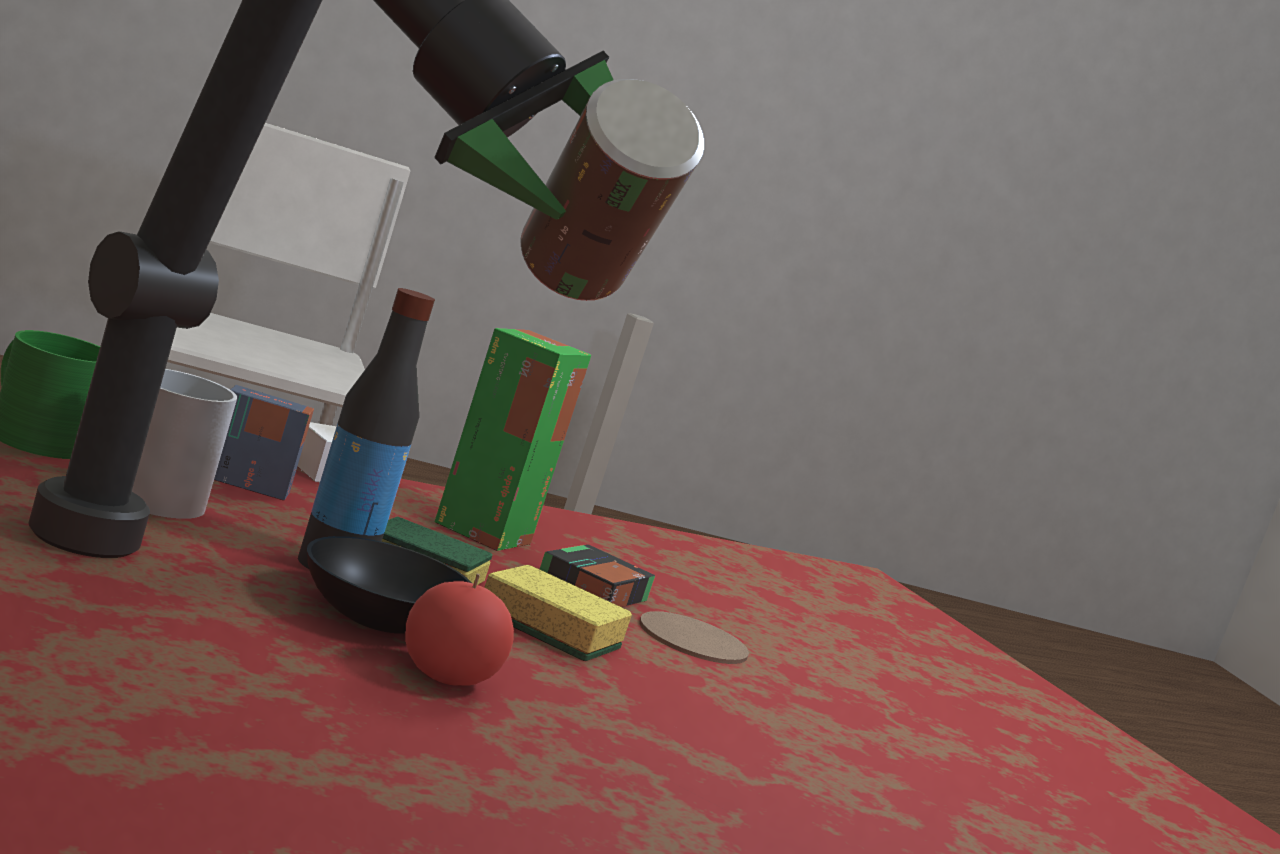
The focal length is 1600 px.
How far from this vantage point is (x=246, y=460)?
1.414m

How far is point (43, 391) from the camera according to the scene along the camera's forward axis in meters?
1.314

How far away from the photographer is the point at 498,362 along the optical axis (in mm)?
1478

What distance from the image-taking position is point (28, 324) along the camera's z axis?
13.757ft

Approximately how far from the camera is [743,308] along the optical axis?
4662 millimetres

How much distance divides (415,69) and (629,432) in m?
3.789

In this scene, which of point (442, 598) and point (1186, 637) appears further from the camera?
point (1186, 637)

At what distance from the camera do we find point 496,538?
1.484 meters

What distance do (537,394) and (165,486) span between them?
0.350m

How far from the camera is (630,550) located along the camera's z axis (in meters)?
1.646

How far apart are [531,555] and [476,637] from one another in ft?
1.375

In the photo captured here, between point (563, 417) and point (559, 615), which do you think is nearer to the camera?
point (559, 615)

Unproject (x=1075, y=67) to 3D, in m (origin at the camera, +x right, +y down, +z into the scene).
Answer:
(1.283, -1.059, 4.725)

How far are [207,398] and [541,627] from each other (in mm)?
340

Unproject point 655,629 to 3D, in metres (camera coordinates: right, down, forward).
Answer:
(0.013, 0.176, 1.392)

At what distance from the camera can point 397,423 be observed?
1.244 meters

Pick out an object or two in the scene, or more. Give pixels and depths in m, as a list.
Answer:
- mug [44, 391]: 1.314 m
- bottle [373, 433]: 1.240 m

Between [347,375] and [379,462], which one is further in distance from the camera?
[347,375]
